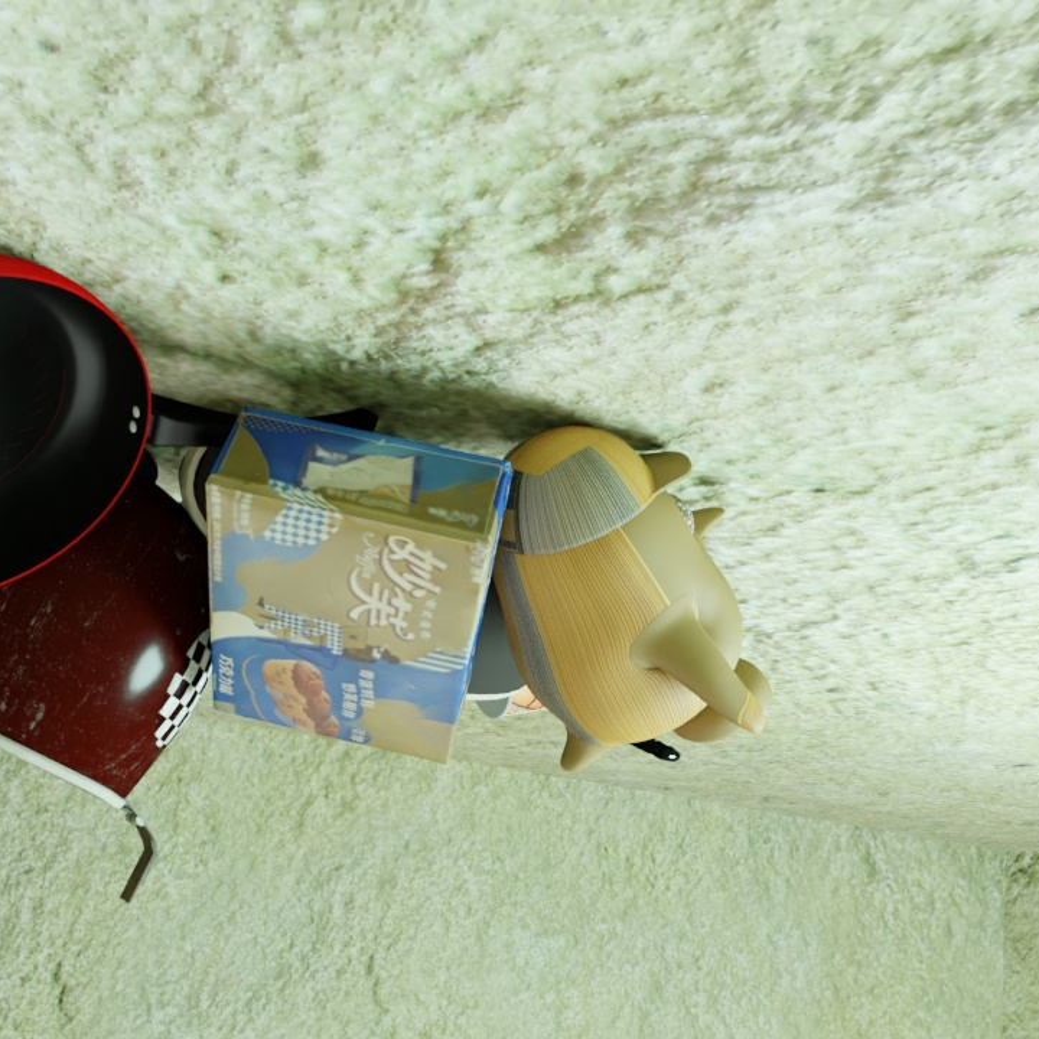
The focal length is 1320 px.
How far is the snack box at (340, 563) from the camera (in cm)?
77.3
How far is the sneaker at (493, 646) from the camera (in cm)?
91.6
